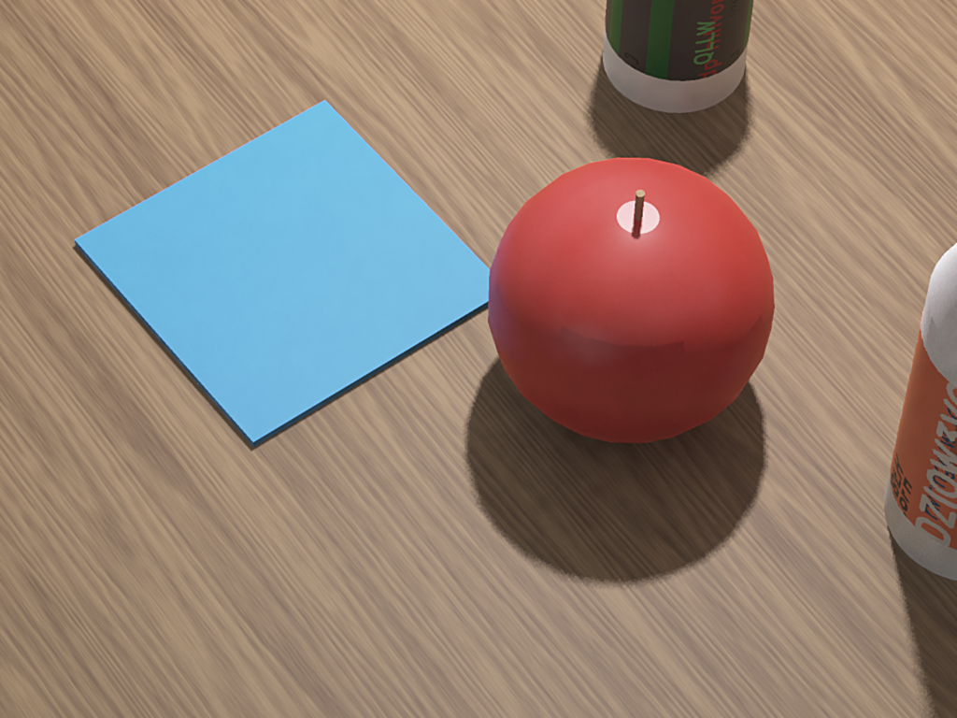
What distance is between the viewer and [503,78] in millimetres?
1017

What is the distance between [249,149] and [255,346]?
76mm

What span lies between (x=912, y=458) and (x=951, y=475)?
1.5cm

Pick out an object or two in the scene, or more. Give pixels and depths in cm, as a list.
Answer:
- tile (289,271): 96.6 cm

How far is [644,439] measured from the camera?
2.978 feet

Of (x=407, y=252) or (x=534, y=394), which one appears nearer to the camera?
(x=534, y=394)

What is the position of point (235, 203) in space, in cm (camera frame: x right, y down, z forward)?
(-7.4, -4.7, 98.1)

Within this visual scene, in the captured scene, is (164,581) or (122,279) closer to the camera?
(164,581)

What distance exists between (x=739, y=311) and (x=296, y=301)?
0.144 metres

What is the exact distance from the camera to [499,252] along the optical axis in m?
0.908

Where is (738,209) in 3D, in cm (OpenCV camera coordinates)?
(7.3, -4.2, 90.8)

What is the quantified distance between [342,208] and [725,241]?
0.142 meters

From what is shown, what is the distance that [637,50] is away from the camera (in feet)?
3.257

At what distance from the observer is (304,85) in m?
1.013

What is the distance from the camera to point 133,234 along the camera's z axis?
38.32 inches

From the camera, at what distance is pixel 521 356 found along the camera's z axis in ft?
2.944

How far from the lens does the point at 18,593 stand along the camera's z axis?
2.953 ft

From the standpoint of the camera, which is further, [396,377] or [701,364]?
[396,377]
